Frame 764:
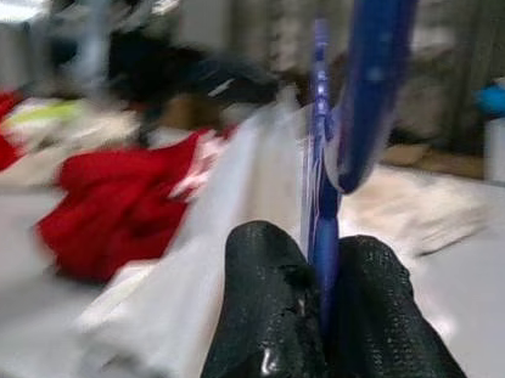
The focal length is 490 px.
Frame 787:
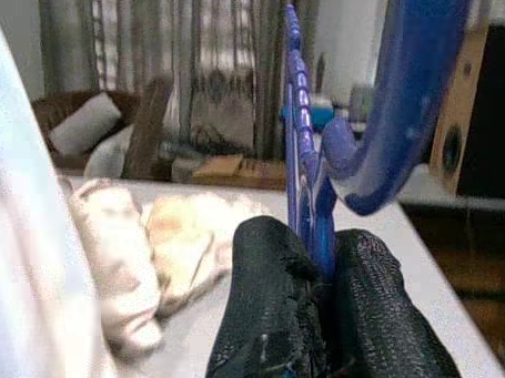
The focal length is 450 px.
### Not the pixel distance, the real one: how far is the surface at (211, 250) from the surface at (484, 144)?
about 63.7 centimetres

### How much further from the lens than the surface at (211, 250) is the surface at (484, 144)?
about 32.5 centimetres

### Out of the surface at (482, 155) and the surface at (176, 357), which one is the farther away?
the surface at (482, 155)

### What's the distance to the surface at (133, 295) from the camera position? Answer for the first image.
about 34.1 centimetres

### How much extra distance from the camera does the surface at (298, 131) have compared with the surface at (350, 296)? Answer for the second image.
about 4.7 centimetres

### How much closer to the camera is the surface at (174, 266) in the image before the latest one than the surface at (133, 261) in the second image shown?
8.1 centimetres

